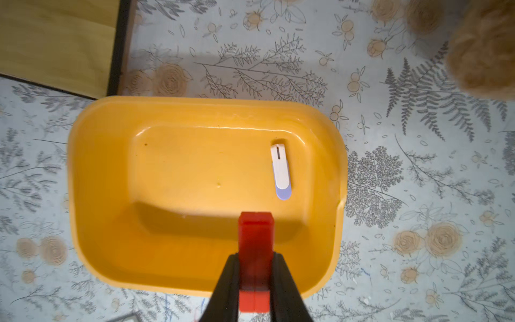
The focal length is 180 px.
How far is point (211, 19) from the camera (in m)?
0.21
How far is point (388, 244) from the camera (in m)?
0.22
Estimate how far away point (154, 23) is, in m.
0.21
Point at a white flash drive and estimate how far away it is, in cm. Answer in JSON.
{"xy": [279, 162], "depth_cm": 20.6}
